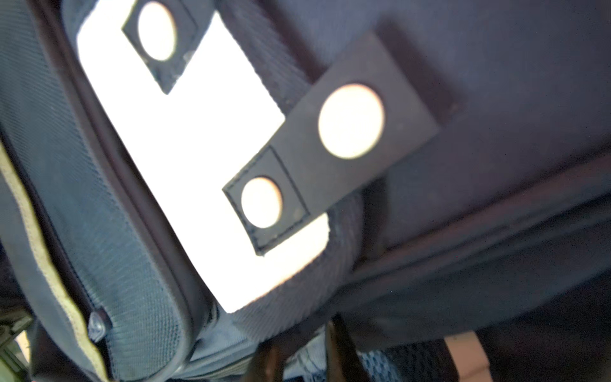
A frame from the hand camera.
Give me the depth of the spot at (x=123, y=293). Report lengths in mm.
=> 105
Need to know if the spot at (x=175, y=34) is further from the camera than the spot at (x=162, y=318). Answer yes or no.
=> No.
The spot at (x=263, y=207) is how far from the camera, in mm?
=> 63
